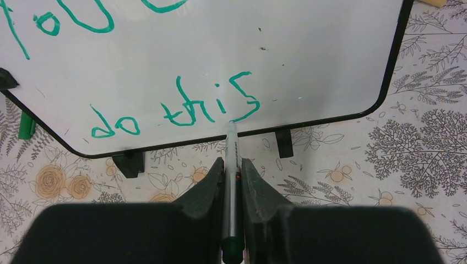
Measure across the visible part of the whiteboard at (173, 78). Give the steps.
Real size ≈ 28.6 cm
Endpoints: (14, 78), (383, 78)
Size in the image = 383 − 14 = 369 px
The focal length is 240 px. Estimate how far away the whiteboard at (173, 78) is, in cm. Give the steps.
Distance = focal length × real size ÷ size in the image = 240 × 28.6 ÷ 369 = 18.6 cm
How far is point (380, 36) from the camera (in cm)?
15.9
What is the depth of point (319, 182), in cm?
22.9
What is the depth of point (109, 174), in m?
0.266
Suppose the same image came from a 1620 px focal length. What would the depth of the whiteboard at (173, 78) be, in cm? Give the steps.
Distance = focal length × real size ÷ size in the image = 1620 × 28.6 ÷ 369 = 125.6 cm
